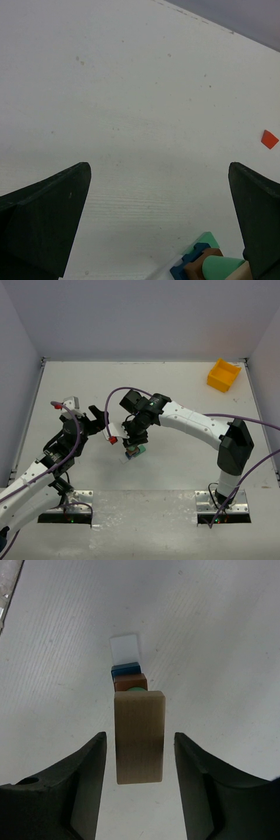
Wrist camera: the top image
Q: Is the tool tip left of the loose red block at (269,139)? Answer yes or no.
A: yes
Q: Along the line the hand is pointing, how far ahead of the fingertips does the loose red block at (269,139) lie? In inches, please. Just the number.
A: 10.2
